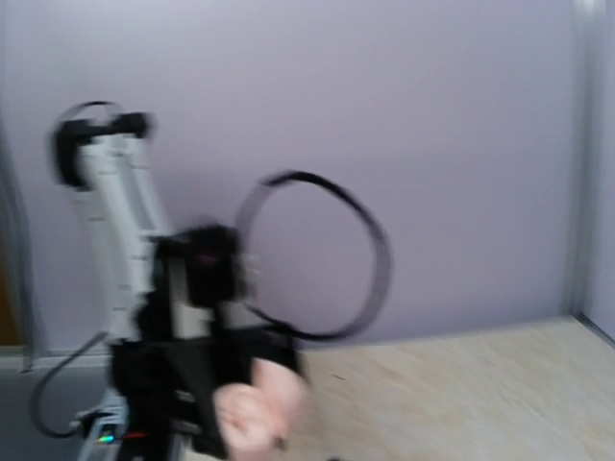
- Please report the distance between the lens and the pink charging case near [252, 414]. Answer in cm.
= 21
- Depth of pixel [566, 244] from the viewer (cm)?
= 88
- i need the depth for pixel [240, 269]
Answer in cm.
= 29
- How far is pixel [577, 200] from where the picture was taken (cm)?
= 86
